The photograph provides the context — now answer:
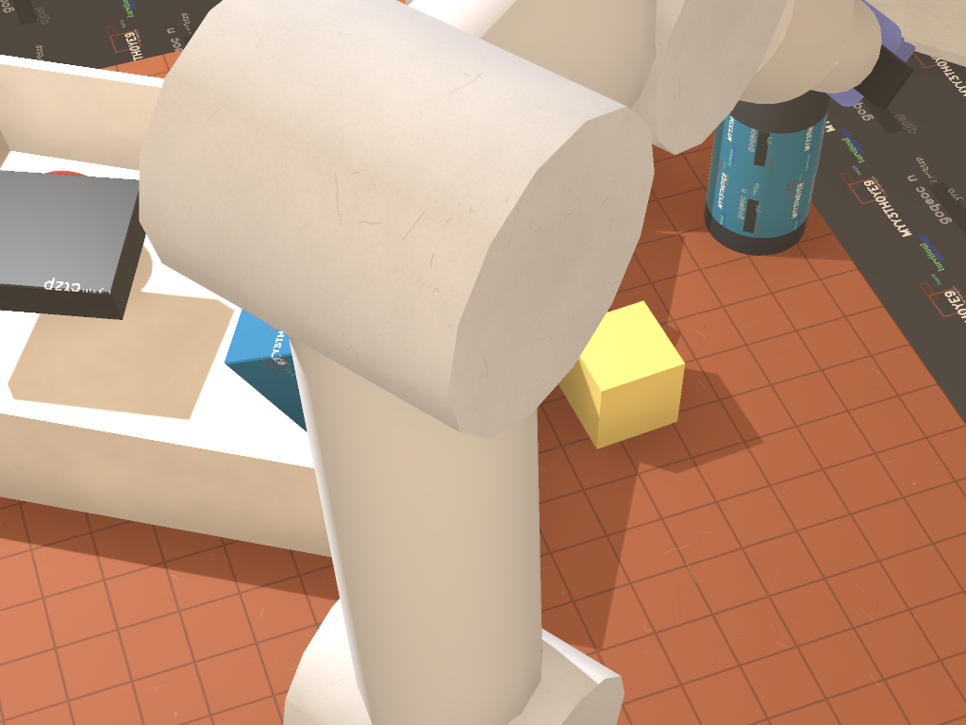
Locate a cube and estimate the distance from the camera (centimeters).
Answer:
(625, 378), 94.3 centimeters

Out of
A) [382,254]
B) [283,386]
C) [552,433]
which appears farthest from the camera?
[552,433]

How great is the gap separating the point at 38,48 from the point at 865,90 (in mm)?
2086

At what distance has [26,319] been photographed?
40.60 inches

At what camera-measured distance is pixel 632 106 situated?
53.9cm

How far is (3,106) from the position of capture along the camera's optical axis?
109.5 centimetres

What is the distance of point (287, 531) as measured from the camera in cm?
91.9

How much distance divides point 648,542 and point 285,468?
7.74 inches

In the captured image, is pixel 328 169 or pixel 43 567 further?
pixel 43 567

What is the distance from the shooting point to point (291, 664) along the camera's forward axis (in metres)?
0.886

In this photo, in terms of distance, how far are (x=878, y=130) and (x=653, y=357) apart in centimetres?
163.4

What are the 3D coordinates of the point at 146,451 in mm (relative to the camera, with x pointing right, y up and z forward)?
(-168, -44, 892)

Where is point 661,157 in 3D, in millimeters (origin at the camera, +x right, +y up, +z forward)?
(113, 129, 1125)

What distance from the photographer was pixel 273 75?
426 mm

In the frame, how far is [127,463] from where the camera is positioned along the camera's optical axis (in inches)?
35.56

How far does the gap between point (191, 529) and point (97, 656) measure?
8.5 cm

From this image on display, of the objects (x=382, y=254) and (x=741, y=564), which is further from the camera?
(x=741, y=564)

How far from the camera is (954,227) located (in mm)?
2364
